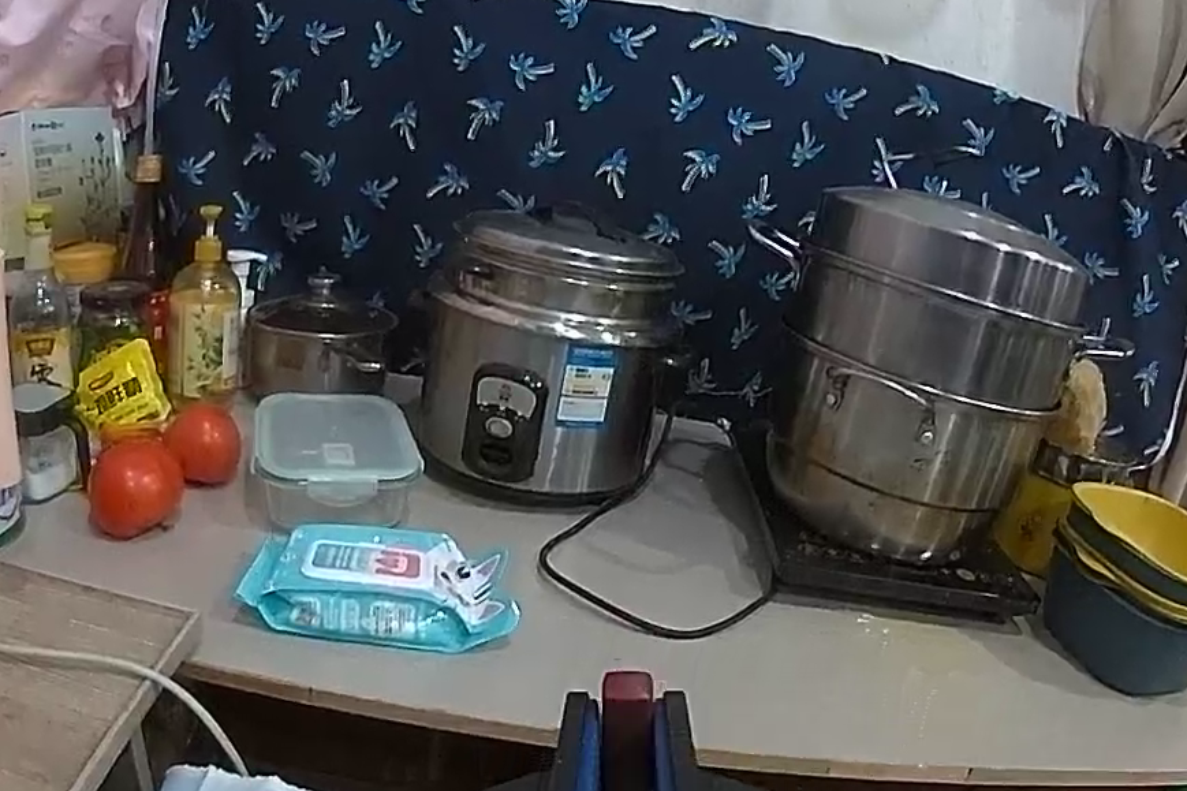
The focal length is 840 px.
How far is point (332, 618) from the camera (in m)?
0.550
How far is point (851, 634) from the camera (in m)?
0.707
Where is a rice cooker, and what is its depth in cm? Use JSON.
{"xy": [548, 362], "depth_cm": 73.8}
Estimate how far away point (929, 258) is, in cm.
64.5
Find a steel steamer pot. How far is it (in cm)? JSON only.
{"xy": [929, 373], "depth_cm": 67.1}
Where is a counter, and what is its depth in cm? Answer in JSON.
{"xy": [896, 687], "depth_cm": 64.4}
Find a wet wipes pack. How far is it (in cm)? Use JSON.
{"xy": [379, 579], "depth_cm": 56.5}
